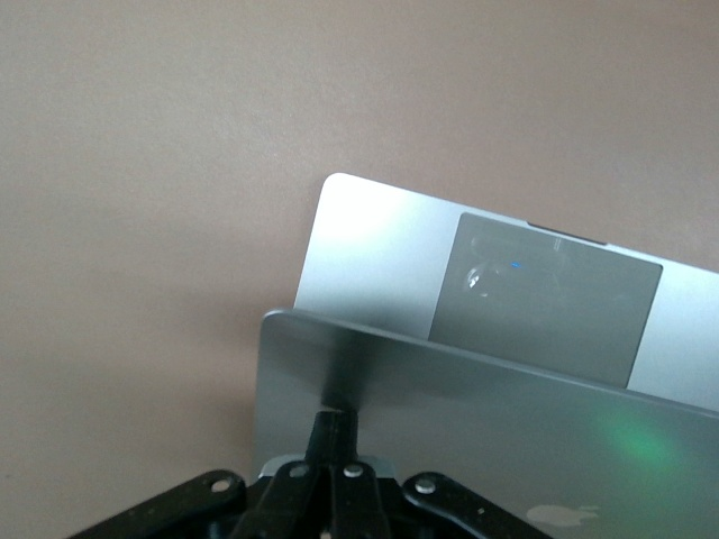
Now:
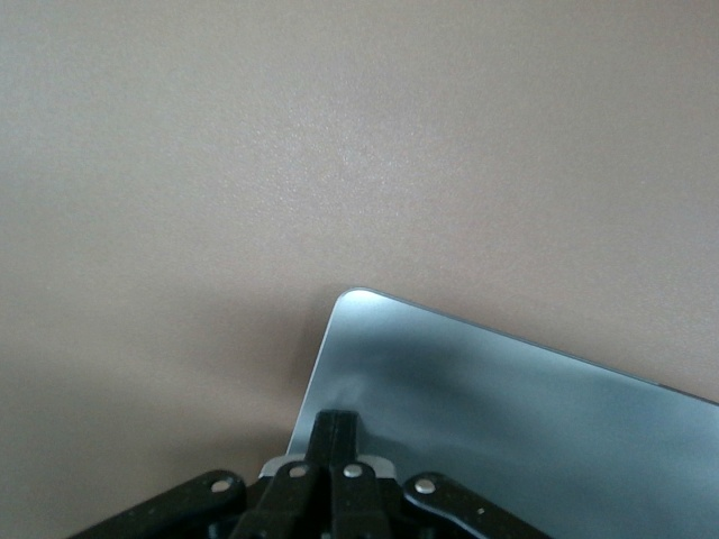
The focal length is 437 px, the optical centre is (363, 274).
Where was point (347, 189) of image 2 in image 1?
[325, 111]
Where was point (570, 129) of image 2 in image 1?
[463, 64]
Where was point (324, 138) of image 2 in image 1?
[307, 79]
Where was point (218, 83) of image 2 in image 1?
[235, 46]
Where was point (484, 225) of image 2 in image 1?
[414, 129]
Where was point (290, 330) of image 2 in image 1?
[296, 205]
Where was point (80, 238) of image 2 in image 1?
[152, 155]
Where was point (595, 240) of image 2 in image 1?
[484, 135]
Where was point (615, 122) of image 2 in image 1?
[491, 58]
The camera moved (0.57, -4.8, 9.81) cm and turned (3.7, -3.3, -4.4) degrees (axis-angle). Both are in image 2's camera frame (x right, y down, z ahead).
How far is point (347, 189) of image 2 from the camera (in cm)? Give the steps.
Same point in image 1: (325, 111)
Lens distortion: small
Without the rotation = (325, 111) rotated by (-3.7, 3.3, 4.4) degrees = (362, 141)
Disparity in y = 141 - 189 = -48 px
Pixels from centre = 141 - 274 = -133 px
Depth = (focal length * move down - pixels from centre * move ahead) / disparity = (437 * (-4.8) - (-133) * 9.81) / (-48) = (-2097.6 - (-1304.73)) / (-48) = -792.87 / (-48) = 16.5 cm
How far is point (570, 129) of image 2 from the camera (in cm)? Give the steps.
Same point in image 1: (463, 64)
Lens distortion: small
Without the rotation = (463, 64) rotated by (-3.7, 3.3, 4.4) degrees = (501, 104)
Disparity in x = 501 - 570 = -69 px
Pixels from centre = 501 - 363 = 138 px
Depth = (focal length * move right - pixels from centre * move ahead) / disparity = (437 * 0.57 - 138 * 9.81) / (-69) = (249.09 - 1353.78) / (-69) = -1104.69 / (-69) = 16.0 cm
